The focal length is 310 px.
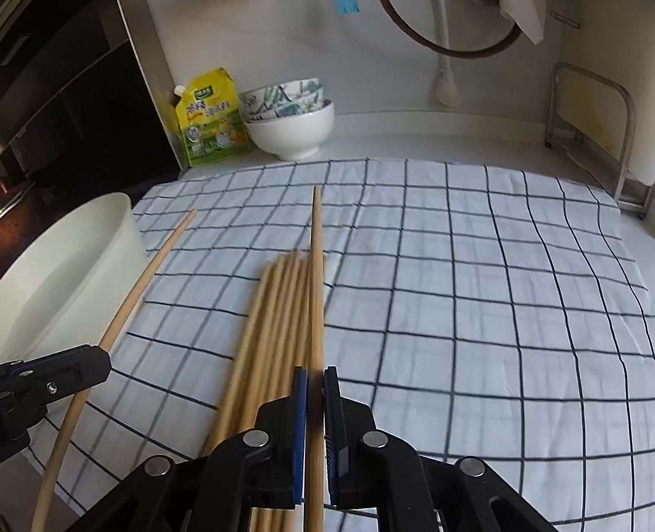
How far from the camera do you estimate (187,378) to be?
0.20 metres

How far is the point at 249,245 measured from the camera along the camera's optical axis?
30.4 cm

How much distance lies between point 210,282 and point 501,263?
25.7 centimetres

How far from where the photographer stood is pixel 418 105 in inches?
18.20

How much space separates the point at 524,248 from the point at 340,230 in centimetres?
17.6

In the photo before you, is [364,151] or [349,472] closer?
[349,472]

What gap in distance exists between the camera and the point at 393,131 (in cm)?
49.3

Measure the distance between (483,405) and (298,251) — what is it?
19.4cm

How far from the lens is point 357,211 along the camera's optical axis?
0.32 metres

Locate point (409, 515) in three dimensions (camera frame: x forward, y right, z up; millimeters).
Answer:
(46, 18, -49)

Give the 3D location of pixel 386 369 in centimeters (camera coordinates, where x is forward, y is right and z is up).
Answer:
(18.4, 3.7, -6.3)

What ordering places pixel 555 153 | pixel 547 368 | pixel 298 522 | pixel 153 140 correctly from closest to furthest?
pixel 298 522 → pixel 547 368 → pixel 555 153 → pixel 153 140

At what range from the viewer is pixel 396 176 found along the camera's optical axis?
1.131 feet

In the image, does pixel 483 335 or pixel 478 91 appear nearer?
pixel 483 335

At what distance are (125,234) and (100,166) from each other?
1.505ft

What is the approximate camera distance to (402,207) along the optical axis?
314 millimetres

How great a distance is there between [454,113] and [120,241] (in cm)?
50.8

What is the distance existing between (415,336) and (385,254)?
3.44 inches

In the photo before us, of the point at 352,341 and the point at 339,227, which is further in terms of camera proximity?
the point at 339,227

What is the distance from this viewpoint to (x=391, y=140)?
47.4cm

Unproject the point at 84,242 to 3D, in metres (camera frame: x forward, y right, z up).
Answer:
(0.345, -0.343, 0.047)

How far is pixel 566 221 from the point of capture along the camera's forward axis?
0.874ft

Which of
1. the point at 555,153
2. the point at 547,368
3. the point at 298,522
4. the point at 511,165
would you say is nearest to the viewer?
the point at 298,522
